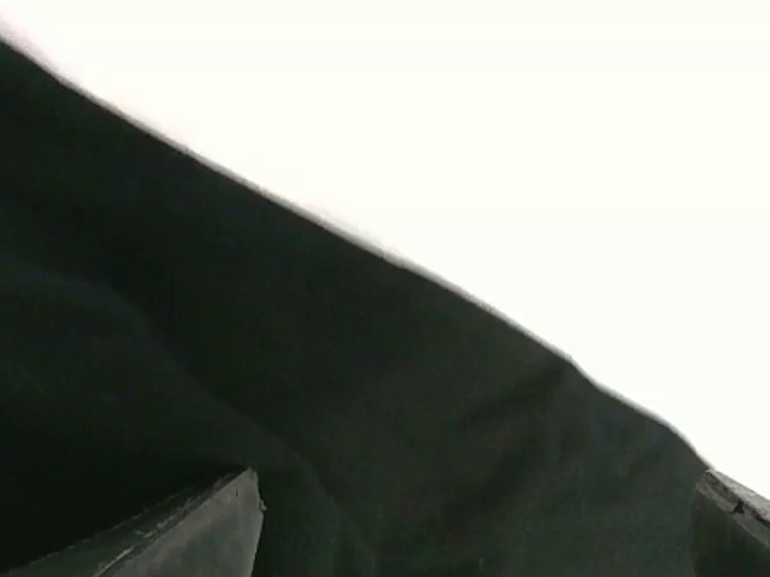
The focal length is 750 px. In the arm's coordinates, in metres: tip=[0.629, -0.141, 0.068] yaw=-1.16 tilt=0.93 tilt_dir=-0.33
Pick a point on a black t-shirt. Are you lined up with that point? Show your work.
Black t-shirt: at (50, 331)
Spot straight below the gripper: (352, 442)
Gap right in the image ≈ -0.063 m
Gap up in the image ≈ 0.034 m
Image right, in the arm's axes = (cos(yaw), sin(yaw)) = (cos(-1.16), sin(-1.16)) = (0.399, -0.917)
Image up, in the arm's axes = (-sin(yaw), cos(yaw)) = (0.917, 0.399)
Move = gap right × image right + gap up × image up = -0.063 × (0.399, -0.917) + 0.034 × (0.917, 0.399) = (0.006, 0.071) m
New position = tip + move = (0.629, -0.141) + (0.006, 0.071) = (0.635, -0.070) m
Length of the move = √(0.006² + 0.071²) = 0.071 m
Lined up (within 0.02 m)? 0.071 ≥ 0.02, so no
